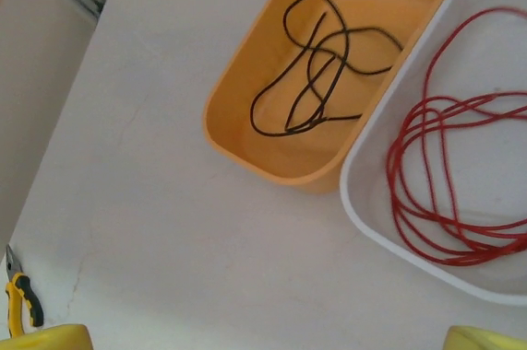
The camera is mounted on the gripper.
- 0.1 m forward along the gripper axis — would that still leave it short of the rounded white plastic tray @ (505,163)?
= yes
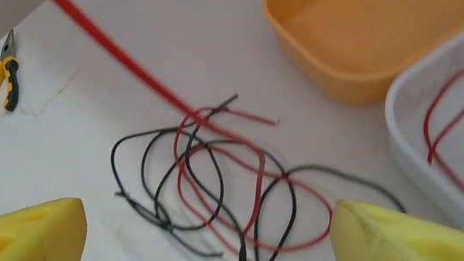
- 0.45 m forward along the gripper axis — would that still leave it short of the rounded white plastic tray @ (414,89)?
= no
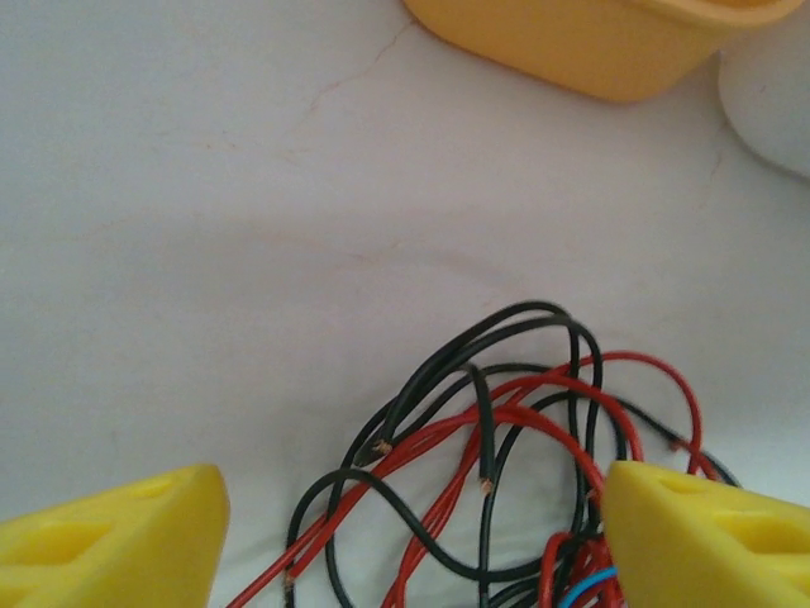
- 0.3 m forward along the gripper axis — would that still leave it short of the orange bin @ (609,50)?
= no
